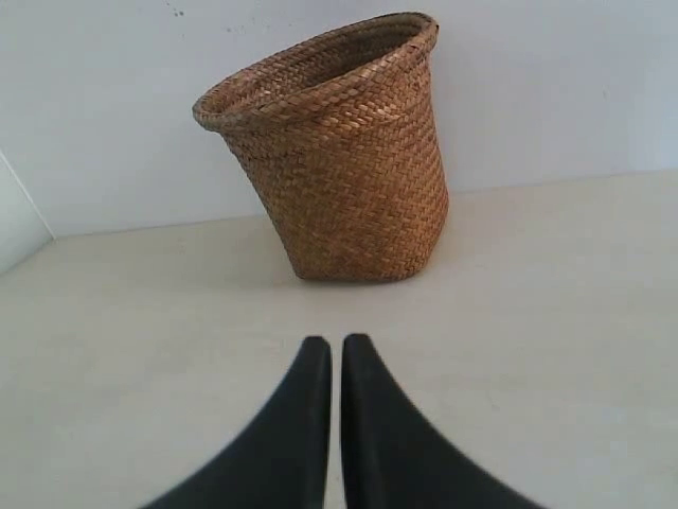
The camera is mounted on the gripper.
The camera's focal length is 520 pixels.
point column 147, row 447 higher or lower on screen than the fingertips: lower
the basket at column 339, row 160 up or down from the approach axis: down
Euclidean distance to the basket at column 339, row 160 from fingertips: 379 millimeters
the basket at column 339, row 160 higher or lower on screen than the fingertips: higher
